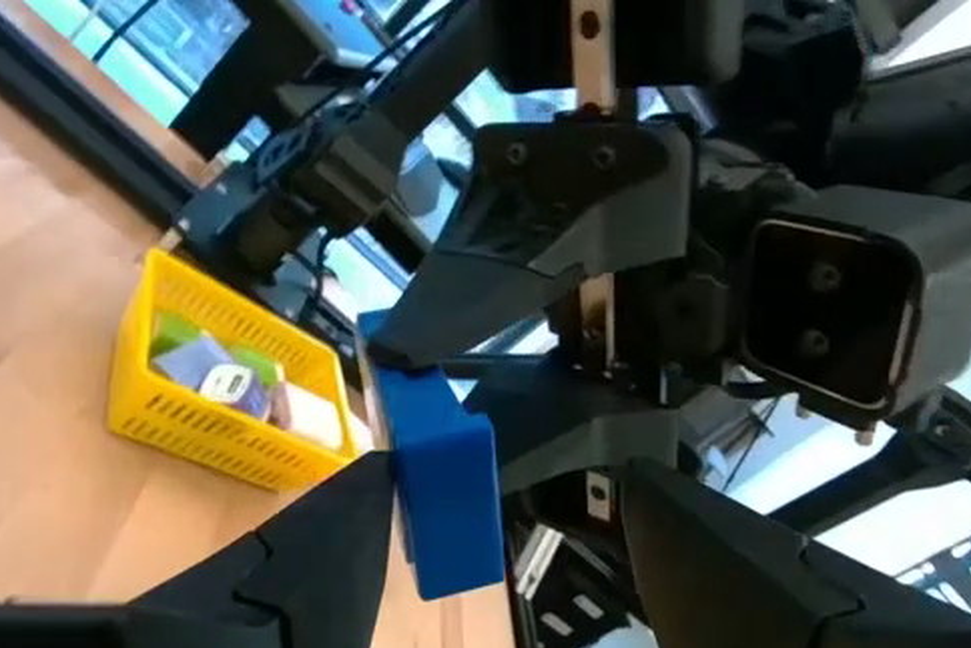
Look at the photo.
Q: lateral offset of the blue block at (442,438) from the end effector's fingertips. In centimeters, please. The lateral move that lines the hand up with the blue block at (442,438) is 1.1 cm left.
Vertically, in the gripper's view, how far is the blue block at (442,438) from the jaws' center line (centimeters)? To line the gripper up with the blue block at (442,438) in its own frame, it must move 0.7 cm up.
